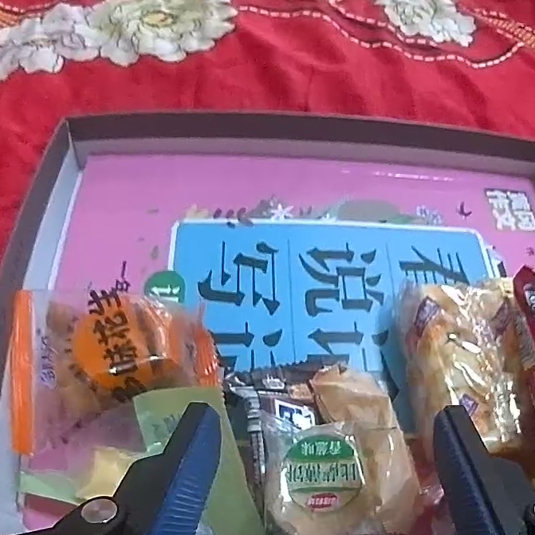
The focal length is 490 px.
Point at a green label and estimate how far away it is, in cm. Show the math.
Location: (321, 466)
Endpoints: (285, 482), (359, 463)
Size in pixels = sqrt((359 - 285)^2 + (482 - 463)^2) = 76 px
Real size ≈ 2.4 cm
Depth = focal length * real size / size in pixels = 490 * 2.4 / 76 = 15.5 cm
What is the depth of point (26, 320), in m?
0.166
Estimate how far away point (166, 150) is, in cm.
25.8
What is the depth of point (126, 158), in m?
0.254
